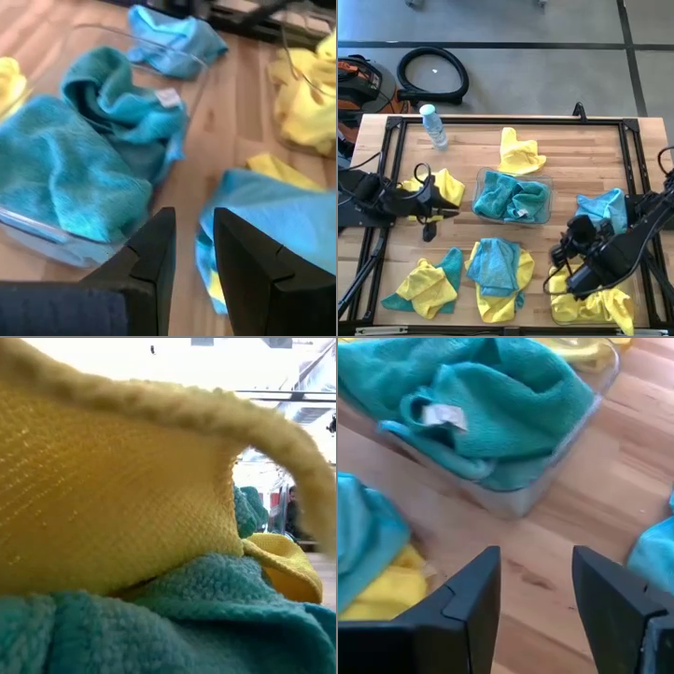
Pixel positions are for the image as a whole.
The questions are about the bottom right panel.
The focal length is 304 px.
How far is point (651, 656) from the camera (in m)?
0.057
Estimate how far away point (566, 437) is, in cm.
25.9
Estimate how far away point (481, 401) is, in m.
0.257
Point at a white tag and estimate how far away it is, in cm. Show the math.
Position in the image: (440, 417)
Opposite edges: (422, 413), (465, 418)
Size in pixels = √((465 − 422)² + (418 − 413)²) = 43 px
Actual size ≈ 3.2 cm
Depth = focal length × actual size ÷ size in pixels = 304 × 3.2 ÷ 43 = 22.6 cm
